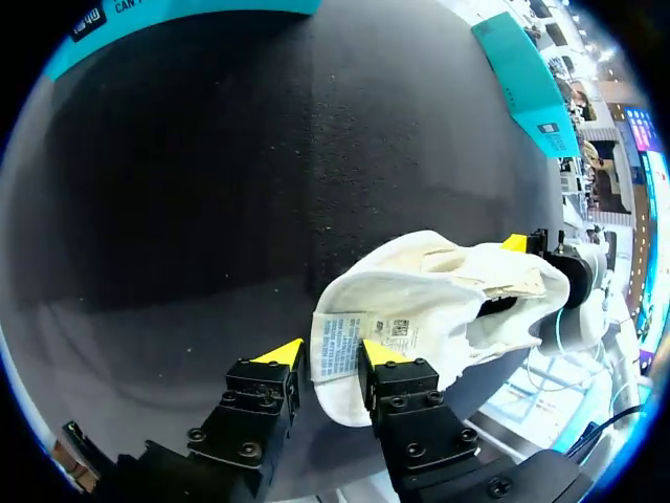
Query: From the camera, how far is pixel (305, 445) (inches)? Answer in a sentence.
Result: The camera sees pixel (305, 445) at a depth of 6.9 in.
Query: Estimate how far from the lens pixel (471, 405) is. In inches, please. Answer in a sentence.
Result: Relative to the camera, pixel (471, 405) sits at a depth of 12.2 in.
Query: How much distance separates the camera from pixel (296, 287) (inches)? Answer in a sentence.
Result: From the viewpoint of this photo, pixel (296, 287) is 6.1 in away.
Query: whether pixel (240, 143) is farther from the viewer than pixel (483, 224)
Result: No.
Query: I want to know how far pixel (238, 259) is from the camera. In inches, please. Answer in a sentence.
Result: The range from the camera to pixel (238, 259) is 5.4 in.
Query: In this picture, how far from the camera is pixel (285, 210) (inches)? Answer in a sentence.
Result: The estimated depth of pixel (285, 210) from the camera is 5.8 in.
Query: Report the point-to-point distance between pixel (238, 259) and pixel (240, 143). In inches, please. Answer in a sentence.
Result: Pixel (240, 143) lies at a distance from pixel (238, 259) of about 3.2 in.
